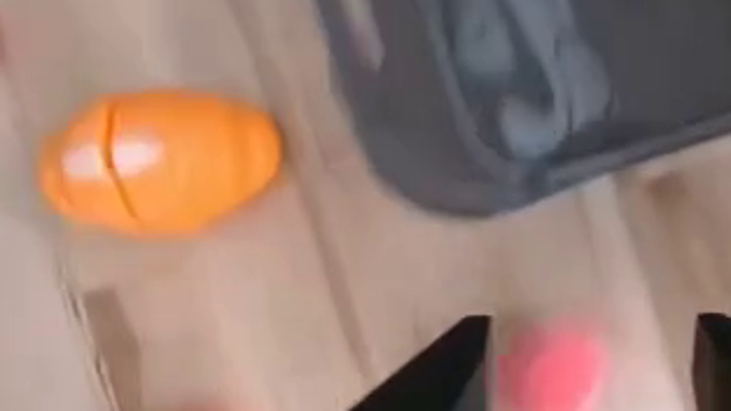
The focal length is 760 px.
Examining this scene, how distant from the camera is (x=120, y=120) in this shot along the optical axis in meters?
0.230

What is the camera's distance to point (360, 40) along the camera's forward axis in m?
0.178

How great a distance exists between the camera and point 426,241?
23.8cm

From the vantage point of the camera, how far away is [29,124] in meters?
0.276

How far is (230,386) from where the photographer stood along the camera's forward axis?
0.256 meters

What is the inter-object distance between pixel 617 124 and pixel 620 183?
18mm

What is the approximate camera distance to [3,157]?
0.279 m

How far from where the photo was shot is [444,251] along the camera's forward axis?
236 millimetres

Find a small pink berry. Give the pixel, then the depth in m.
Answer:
[552, 374], 0.226 m

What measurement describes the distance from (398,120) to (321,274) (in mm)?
91

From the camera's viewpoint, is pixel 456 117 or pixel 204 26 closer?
pixel 456 117

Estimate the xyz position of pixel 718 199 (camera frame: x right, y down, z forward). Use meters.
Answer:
(0.105, -0.002, 0.211)

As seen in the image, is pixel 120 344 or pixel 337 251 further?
pixel 120 344

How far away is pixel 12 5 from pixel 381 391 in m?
0.242

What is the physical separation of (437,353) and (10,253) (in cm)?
22.4

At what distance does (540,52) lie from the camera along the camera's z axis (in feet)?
0.739

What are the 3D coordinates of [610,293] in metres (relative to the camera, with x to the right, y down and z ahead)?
(0.074, 0.027, 0.221)

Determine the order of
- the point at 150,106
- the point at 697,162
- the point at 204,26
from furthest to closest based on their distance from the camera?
the point at 204,26 > the point at 150,106 > the point at 697,162
